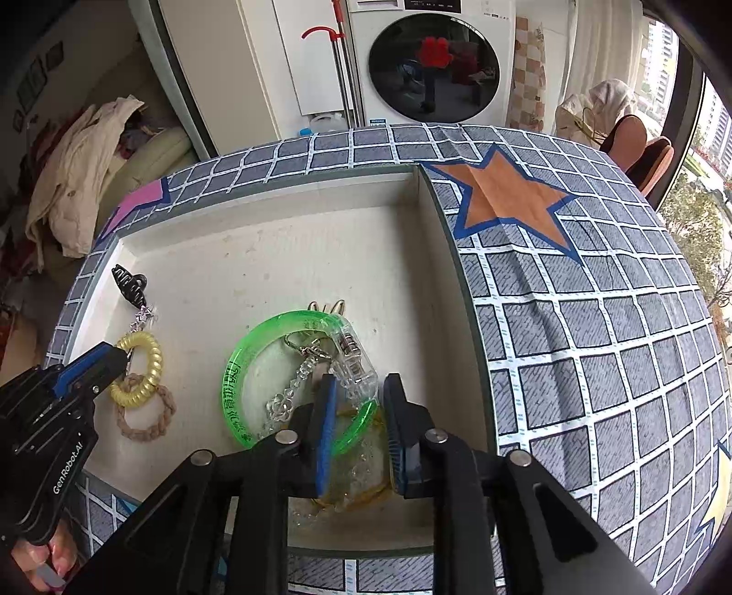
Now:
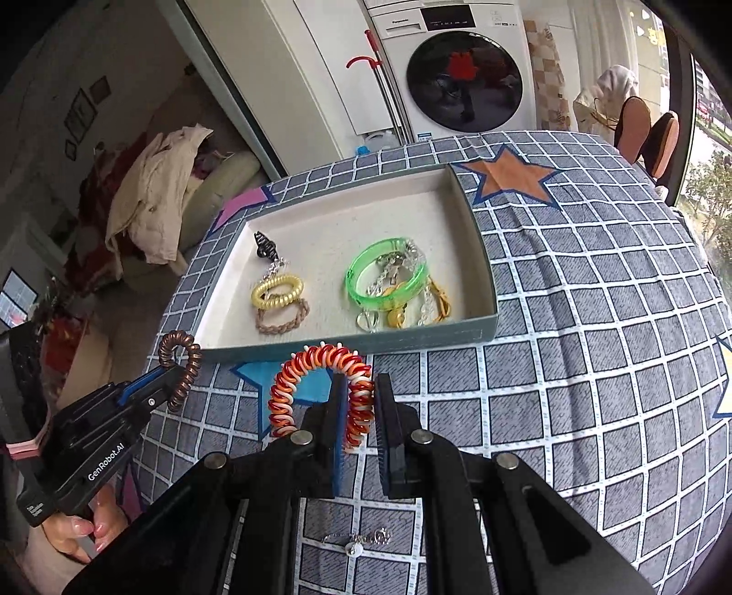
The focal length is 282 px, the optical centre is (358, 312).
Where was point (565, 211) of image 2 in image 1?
[588, 266]
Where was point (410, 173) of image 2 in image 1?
[353, 175]
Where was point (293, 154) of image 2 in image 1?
[227, 133]
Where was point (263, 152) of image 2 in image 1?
[194, 129]
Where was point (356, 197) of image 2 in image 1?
[266, 208]
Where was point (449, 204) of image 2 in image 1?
[412, 235]
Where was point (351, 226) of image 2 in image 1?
[247, 262]
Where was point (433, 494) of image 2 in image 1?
on the gripper
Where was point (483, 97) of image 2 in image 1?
[448, 91]
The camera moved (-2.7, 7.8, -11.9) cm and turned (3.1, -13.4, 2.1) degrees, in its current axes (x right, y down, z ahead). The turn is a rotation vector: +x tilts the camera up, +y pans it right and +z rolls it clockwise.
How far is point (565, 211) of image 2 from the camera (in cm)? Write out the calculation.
Match in image 1: (588, 266)
Lens distortion: too large to triangulate
Depth by eye ≈ 23.3 cm
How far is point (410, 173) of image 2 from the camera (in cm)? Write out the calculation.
Match in image 1: (353, 175)
Lens distortion: too large to triangulate
Depth by eye ≈ 30.2 cm
